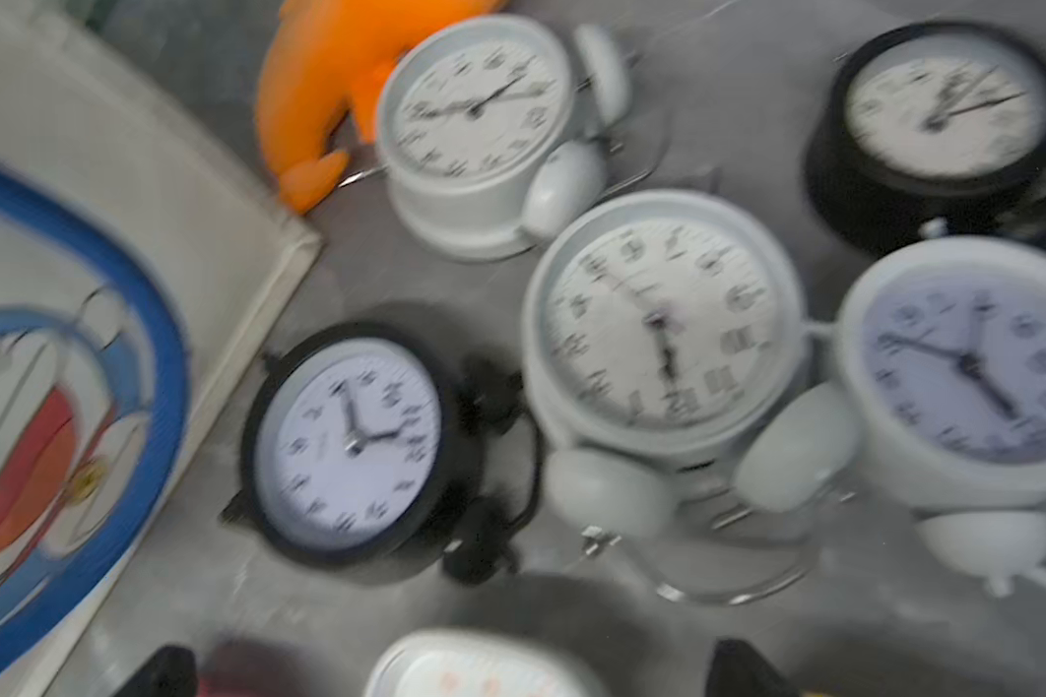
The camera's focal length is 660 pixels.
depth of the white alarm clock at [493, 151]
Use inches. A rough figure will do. 12
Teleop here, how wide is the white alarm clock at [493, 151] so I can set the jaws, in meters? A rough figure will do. 0.11
